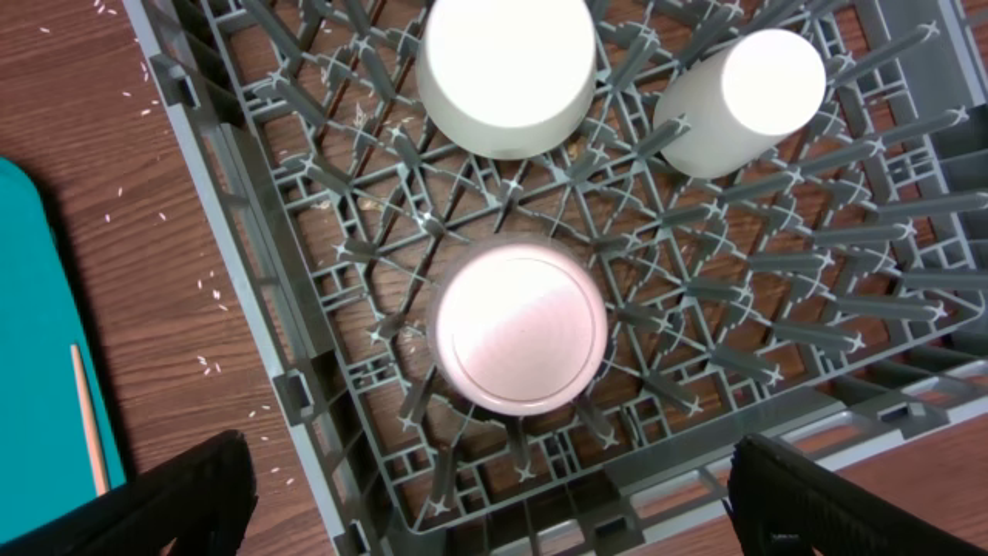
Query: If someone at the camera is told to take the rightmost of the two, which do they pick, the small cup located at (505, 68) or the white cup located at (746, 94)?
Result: the white cup
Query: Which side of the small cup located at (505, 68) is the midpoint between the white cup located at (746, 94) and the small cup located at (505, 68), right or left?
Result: right
